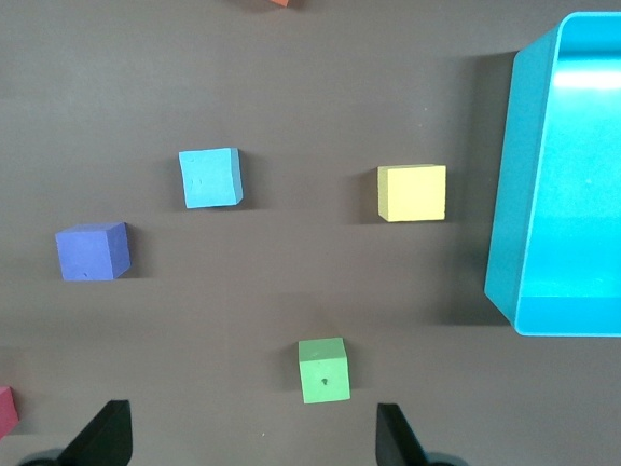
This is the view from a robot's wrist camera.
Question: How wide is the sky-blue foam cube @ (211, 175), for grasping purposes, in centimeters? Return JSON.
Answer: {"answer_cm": 6.5}

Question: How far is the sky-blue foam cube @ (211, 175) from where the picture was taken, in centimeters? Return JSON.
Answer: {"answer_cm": 46.6}

